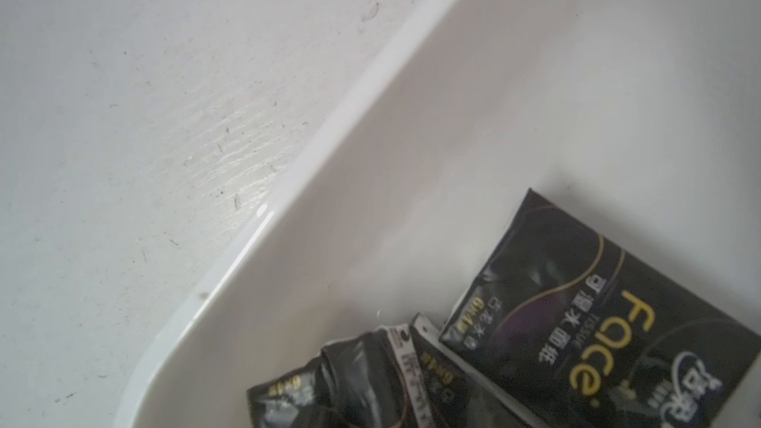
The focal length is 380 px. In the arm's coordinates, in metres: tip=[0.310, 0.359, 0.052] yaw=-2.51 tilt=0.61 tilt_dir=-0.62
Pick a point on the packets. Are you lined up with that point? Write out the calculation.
Packets: pixel (604, 350)
Spot straight below the gripper: (381, 414)
Offset right in the image ~ 0.057 m
Offset up in the image ~ 0.012 m
Image right, in the arm's axes = (cos(yaw), sin(yaw)) = (cos(-2.51), sin(-2.51)) = (-0.807, -0.590)
Image up, in the arm's axes = (-sin(yaw), cos(yaw)) = (0.590, -0.807)
Move = offset right * image right + offset up * image up = 0.057 * (-0.807, -0.590) + 0.012 * (0.590, -0.807) = (-0.039, -0.043) m
New position = tip + move = (0.310, 0.359) + (-0.039, -0.043) = (0.271, 0.316) m
Length of the move = sqrt((-0.039)**2 + (-0.043)**2) = 0.058 m
Lined up (within 0.02 m)? 0.058 >= 0.02, so no
